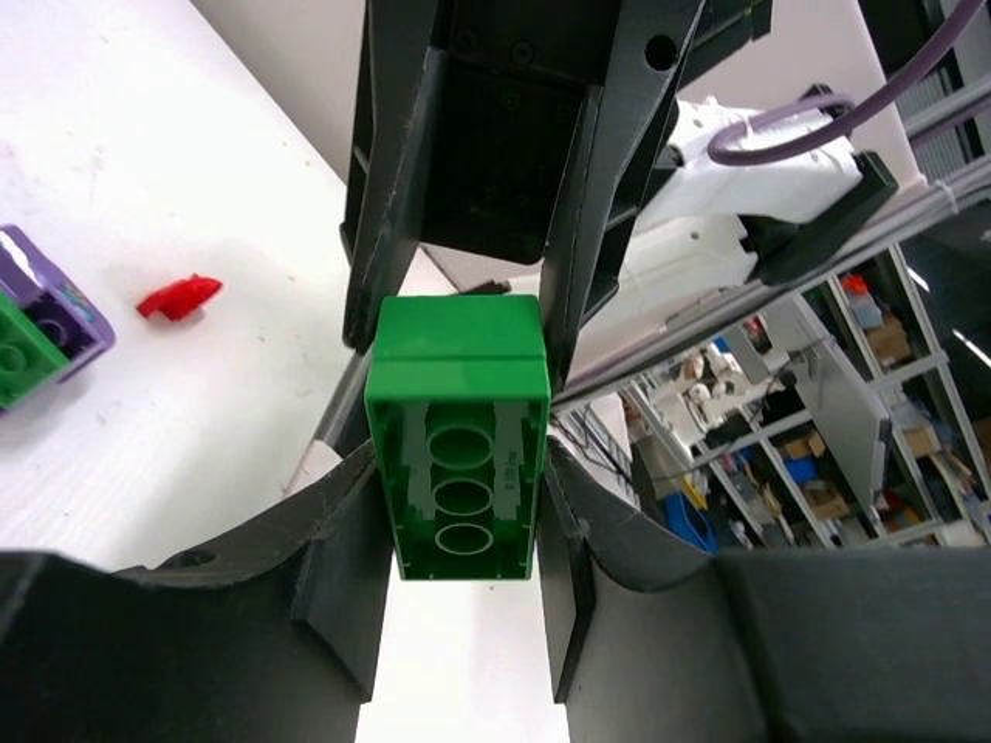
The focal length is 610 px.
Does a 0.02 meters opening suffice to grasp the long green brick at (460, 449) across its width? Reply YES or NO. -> NO
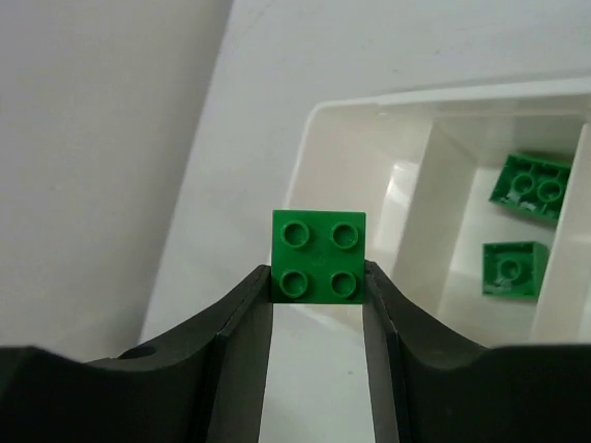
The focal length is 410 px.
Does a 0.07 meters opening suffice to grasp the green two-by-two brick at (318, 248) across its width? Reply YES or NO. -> YES
